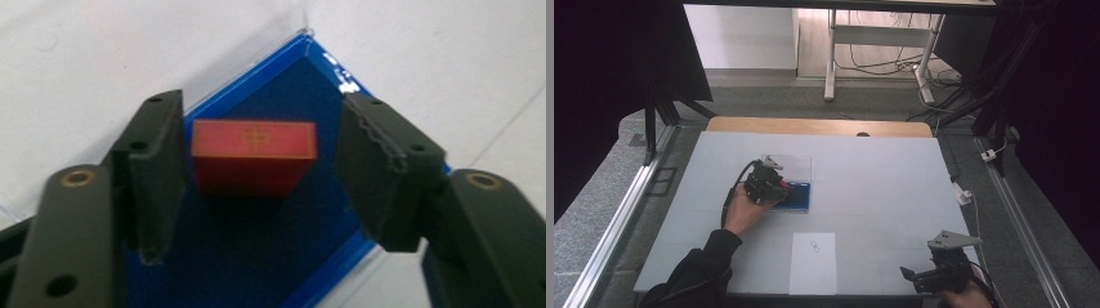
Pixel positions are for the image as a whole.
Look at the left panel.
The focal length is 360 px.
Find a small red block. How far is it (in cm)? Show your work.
Pixel: (255, 154)
Endpoints: (192, 155), (314, 160)
Apparent size = √((314 − 192)² + (160 − 155)²) = 122 px
Real size ≈ 3.1 cm
Distance = focal length × real size / apparent size = 360 × 3.1 / 122 = 9.1 cm
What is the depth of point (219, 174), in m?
0.10
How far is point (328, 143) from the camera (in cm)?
14.1
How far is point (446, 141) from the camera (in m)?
0.16
